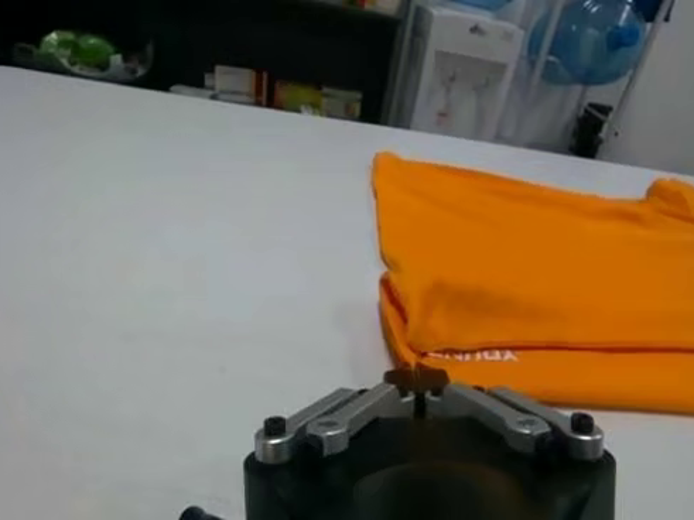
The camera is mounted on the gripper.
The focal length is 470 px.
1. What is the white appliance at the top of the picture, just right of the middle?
a water dispenser
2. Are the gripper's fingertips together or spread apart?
together
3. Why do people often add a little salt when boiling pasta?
Salt in the water seasons the pasta as it cooks.
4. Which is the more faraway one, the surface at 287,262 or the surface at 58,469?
surface at 287,262
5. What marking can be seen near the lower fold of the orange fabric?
partly hidden white lettering
